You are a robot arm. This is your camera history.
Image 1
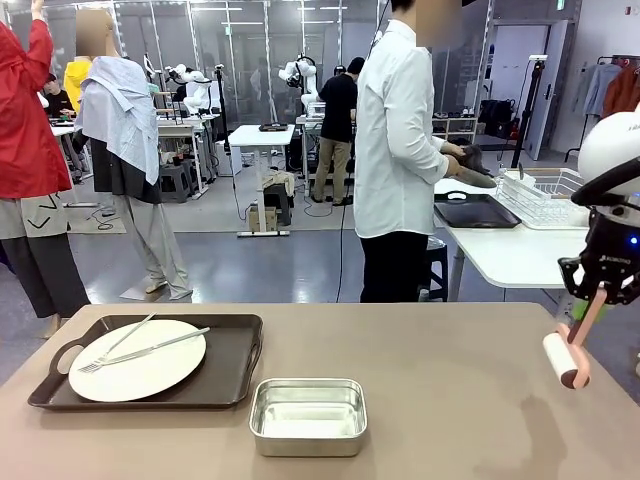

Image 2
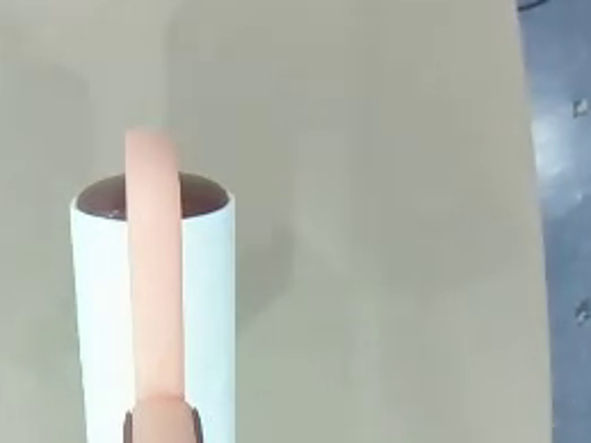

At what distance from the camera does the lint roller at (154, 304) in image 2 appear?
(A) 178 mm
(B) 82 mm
(A) 178 mm
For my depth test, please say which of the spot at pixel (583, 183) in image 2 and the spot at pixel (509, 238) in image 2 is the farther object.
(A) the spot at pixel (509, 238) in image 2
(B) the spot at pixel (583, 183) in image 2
(B) the spot at pixel (583, 183) in image 2
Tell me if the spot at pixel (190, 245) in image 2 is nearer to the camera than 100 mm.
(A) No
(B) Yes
(A) No
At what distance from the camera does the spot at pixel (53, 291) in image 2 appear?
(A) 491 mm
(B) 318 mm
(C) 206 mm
(B) 318 mm
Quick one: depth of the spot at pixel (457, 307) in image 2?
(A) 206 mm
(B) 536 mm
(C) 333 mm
(C) 333 mm
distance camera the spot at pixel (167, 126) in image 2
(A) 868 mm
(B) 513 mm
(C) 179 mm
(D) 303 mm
(D) 303 mm
